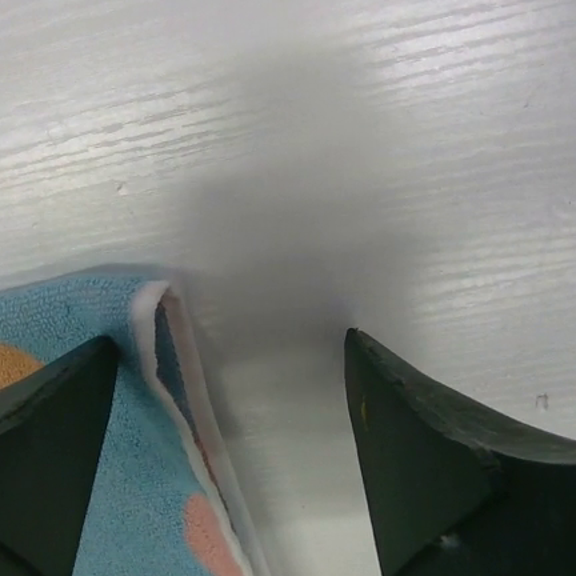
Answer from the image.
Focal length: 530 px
From fingertips to the towel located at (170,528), what's the distance (meters)? A rough figure will do. Return JSON.
Answer: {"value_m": 0.07}
